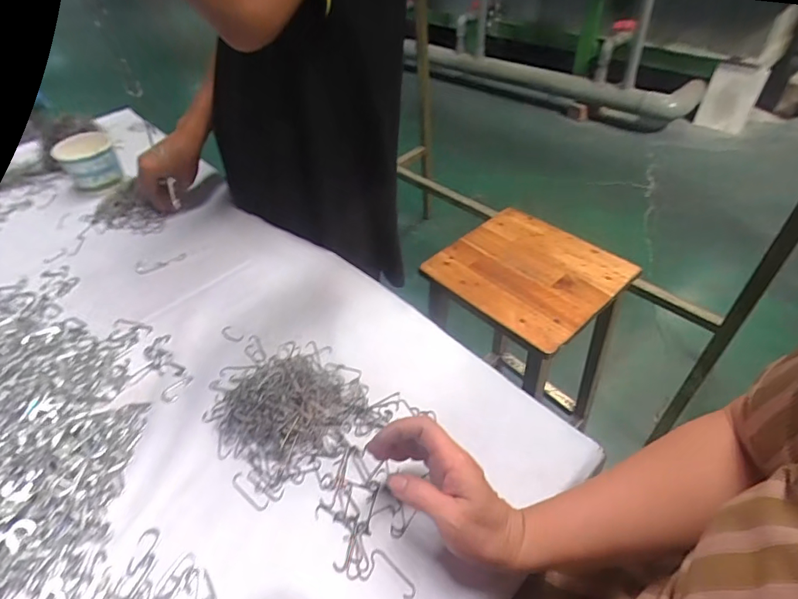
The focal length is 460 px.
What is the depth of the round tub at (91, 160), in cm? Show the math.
Endpoints: (53, 159), (110, 138)
Actual span: about 10.8 cm
Apparent span = sqrt((110 - 53)^2 + (159 - 138)^2) = 61 px
Distance = focal length * actual span / apparent span = 460 * 10.8 / 61 = 81.4 cm
